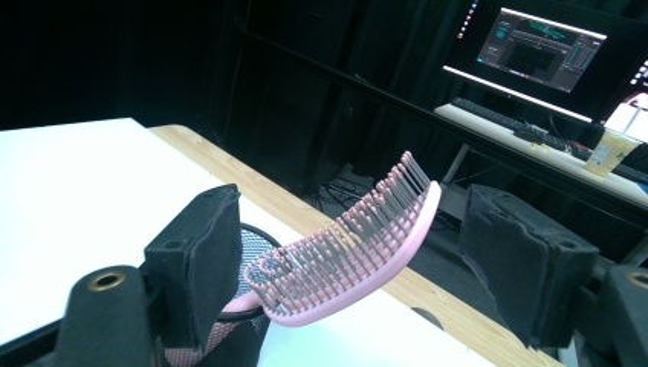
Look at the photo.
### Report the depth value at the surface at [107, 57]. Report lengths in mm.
1103mm

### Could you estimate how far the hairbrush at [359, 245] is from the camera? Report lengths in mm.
159mm

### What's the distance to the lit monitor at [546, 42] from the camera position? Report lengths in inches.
48in

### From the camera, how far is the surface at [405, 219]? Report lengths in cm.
15cm

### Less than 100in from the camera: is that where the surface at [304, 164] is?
Yes

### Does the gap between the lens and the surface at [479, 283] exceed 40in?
Yes

